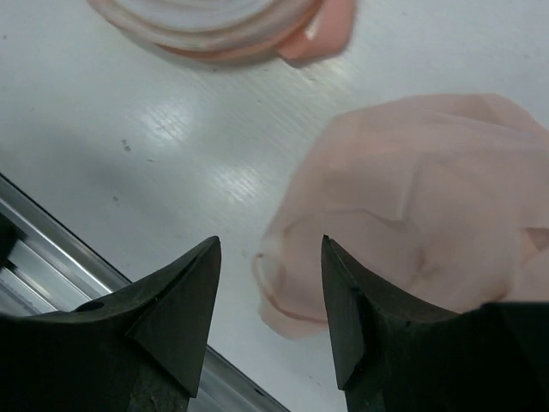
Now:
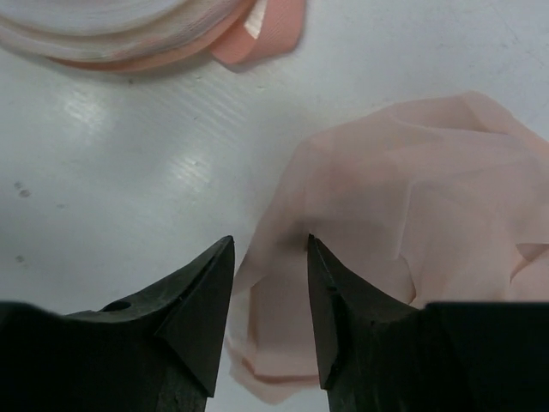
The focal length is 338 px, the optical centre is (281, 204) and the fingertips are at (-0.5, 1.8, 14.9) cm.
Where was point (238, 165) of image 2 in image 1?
[287, 139]
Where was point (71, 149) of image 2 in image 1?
[165, 118]
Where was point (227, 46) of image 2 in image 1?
[289, 46]
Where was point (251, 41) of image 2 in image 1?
[307, 42]
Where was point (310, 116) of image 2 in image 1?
[348, 105]
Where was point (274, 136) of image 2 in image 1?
[317, 119]
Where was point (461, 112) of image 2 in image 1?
[479, 107]
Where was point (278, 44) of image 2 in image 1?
[328, 46]
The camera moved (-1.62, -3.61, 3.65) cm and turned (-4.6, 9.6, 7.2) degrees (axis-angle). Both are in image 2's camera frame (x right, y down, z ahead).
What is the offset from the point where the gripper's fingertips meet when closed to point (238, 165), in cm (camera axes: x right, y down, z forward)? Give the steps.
Match in image 1: (287, 139)
Lens distortion: small
Corrected for the turn = (287, 139) rotated by (4.6, -9.6, -7.2) degrees = (219, 113)
Shift in y = 113 - 165 = -52 px
Pixels from centre = 113 - 204 = -91 px
Depth = (focal length × move down - pixels from centre × move ahead) / shift = (338 × (-3.61) - (-91) × 3.65) / (-52) = (-1220.18 - (-332.15)) / (-52) = -888.03 / (-52) = 17.1 cm
Right of the camera = (x - centre x) × depth / focal length = (238 - 281) × 17.1 / 338 = -2.2 cm
Down from the camera = (y - centre y) × depth / focal length = (165 - 204) × 17.1 / 338 = -2.0 cm
Offset = (right, down, depth) - fingertips = (-2.2, -2.0, 17.1) - (-0.5, 1.8, 14.9) = (-1.7, -3.8, 2.2) cm
Between the fingers? no
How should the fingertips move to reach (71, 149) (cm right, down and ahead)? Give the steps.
Match in image 1: (165, 118)
Lens distortion: small
Corrected for the turn = (165, 118) rotated by (4.6, -9.6, -7.2) degrees = (80, 101)
Shift in y = 101 - 149 = -48 px
Pixels from centre = 101 - 204 = -103 px
Depth = (focal length × move down - pixels from centre × move ahead) / shift = (338 × (-3.61) - (-103) × 3.65) / (-48) = (-1220.18 - (-375.95)) / (-48) = -844.23 / (-48) = 17.6 cm
Right of the camera ≈ -11.1 cm
Down from the camera ≈ -2.9 cm
Offset = (right, down, depth) - fingertips = (-11.1, -2.9, 17.6) - (-0.5, 1.8, 14.9) = (-10.6, -4.7, 2.7) cm
Between the fingers? no
